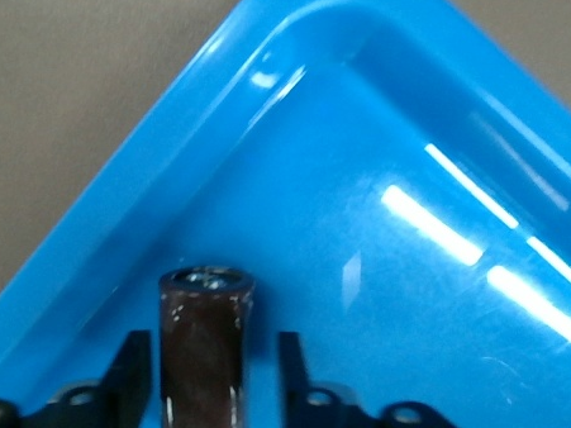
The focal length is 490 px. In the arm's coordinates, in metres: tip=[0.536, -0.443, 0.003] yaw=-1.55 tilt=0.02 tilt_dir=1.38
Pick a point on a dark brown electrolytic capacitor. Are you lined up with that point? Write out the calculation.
Dark brown electrolytic capacitor: pixel (205, 370)
Spot straight below the gripper: (212, 375)
Gap right in the picture ≈ 0.000 m
Gap up in the picture ≈ 0.014 m
Picture right, in the arm's axes = (cos(yaw), sin(yaw)) = (cos(-1.55), sin(-1.55)) = (0.021, -1.000)
Picture up, in the arm's axes = (-sin(yaw), cos(yaw)) = (1.000, 0.021)
Move = gap right × picture right + gap up × picture up = 0.000 × (0.021, -1.000) + 0.014 × (1.000, 0.021) = (0.014, 0.000) m
Target = tip + move = (0.536, -0.443) + (0.014, 0.000) = (0.550, -0.443) m
Distance to move = √(0.014² + 0.000²) = 0.014 m
Lined up (within 0.02 m)? 0.014 < 0.02, so yes
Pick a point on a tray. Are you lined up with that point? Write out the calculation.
Tray: pixel (442, 324)
Spot straight below the gripper: (212, 375)
Gap right in the picture ≈ 0.078 m
Gap up in the picture ≈ 0.014 m
Picture right, in the arm's axes = (cos(yaw), sin(yaw)) = (cos(-1.55), sin(-1.55)) = (0.021, -1.000)
Picture up, in the arm's axes = (-sin(yaw), cos(yaw)) = (1.000, 0.021)
Move = gap right × picture right + gap up × picture up = 0.078 × (0.021, -1.000) + 0.014 × (1.000, 0.021) = (0.016, -0.078) m
Target = tip + move = (0.536, -0.443) + (0.016, -0.078) = (0.552, -0.521) m
Distance to move = √(0.016² + (-0.078)²) = 0.080 m
Lined up (within 0.02 m)? 0.080 ≥ 0.02, so no
